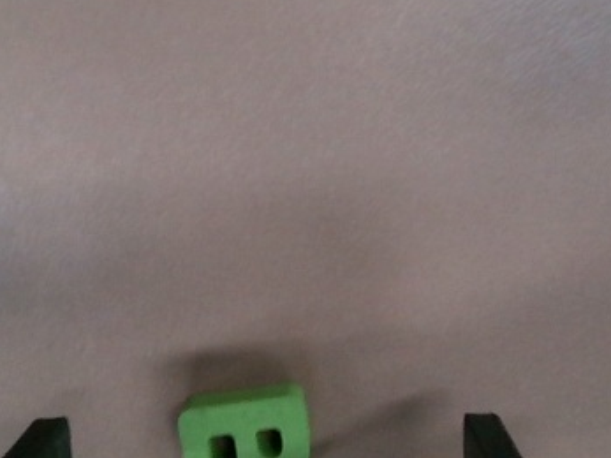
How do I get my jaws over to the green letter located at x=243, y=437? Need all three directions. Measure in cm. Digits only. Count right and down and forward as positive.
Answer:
[-0.6, 0.3, 0.1]
